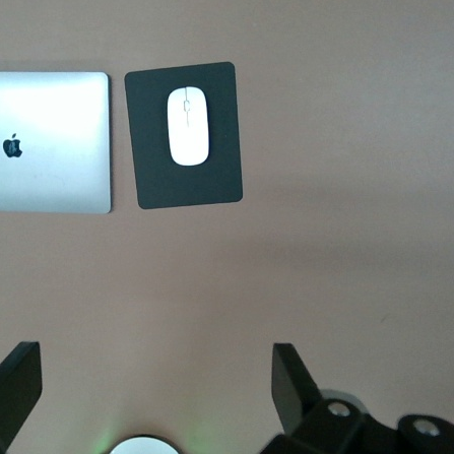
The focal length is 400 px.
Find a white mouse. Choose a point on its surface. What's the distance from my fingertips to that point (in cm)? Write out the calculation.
Where the fingertips would meet: pixel (156, 363), depth ~ 16.4 cm
White mouse: pixel (188, 103), depth ~ 57.9 cm
Ahead = object depth - fingertip depth = 57.9 - 16.4 = 41.5 cm
Right of the fingertips ~ 2.1 cm
Down from the fingertips ~ -22.6 cm
Distance = sqrt(ahead**2 + right**2 + down**2) = sqrt(41.5**2 + 2.1**2 + (-22.6)**2) = 47.3 cm
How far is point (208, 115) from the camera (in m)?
0.590
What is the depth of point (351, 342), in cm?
65.6
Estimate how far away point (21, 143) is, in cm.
60.2
